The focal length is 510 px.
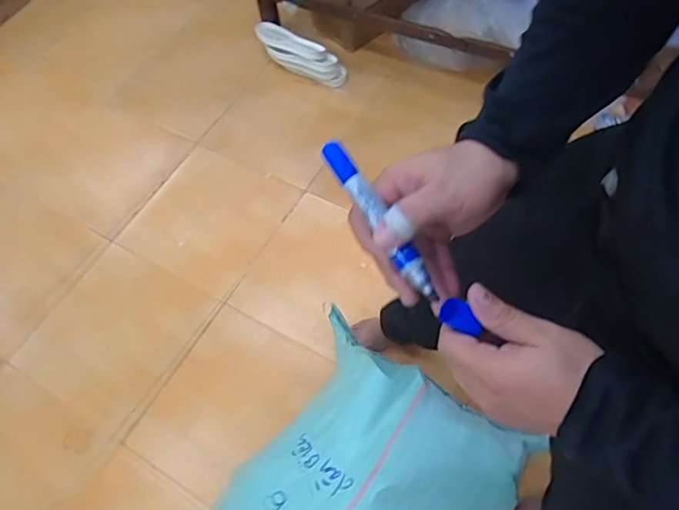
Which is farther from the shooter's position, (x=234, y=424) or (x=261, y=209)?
(x=261, y=209)

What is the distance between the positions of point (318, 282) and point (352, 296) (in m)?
0.096

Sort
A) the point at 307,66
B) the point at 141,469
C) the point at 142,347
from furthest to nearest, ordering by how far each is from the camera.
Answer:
the point at 307,66 > the point at 142,347 > the point at 141,469

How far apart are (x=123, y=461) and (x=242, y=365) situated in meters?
0.315

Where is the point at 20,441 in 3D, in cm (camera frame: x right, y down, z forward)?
(-68.7, 40.2, 110.3)

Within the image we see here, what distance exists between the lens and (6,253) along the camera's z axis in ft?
4.548

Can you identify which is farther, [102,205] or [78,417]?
[102,205]

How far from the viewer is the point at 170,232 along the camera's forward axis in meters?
1.351

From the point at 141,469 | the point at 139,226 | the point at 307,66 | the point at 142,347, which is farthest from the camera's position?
the point at 307,66

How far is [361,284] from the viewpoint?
4.271ft

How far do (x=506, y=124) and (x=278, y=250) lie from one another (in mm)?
1033

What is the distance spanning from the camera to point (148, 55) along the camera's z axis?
1737mm

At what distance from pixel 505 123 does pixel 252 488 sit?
2.494ft

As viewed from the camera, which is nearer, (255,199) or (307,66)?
(255,199)

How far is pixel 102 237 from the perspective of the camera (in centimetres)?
144.0

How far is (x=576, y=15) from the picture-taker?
334 millimetres

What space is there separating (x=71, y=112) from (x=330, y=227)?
1045mm

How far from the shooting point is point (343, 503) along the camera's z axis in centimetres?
76.3

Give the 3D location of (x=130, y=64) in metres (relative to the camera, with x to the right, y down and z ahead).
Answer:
(-0.697, -0.636, 1.709)

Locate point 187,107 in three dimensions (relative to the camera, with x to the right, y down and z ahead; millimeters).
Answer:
(-477, -463, 1608)

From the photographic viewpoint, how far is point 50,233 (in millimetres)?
1417

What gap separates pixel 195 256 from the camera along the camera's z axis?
1.324 metres

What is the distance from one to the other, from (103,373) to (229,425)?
31.4cm
